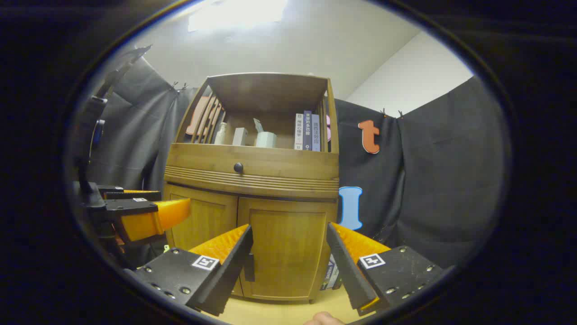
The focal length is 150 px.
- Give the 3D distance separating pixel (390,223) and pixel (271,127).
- About 101.5cm.
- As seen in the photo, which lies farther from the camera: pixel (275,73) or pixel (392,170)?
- Pixel (392,170), it's more distant.
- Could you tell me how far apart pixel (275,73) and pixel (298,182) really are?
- Looks like 55.3cm.
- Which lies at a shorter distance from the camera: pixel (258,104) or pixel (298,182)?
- Pixel (298,182), I think.
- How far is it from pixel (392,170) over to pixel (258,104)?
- About 96.9cm apart.
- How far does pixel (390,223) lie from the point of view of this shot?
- Its depth is about 71.8cm.
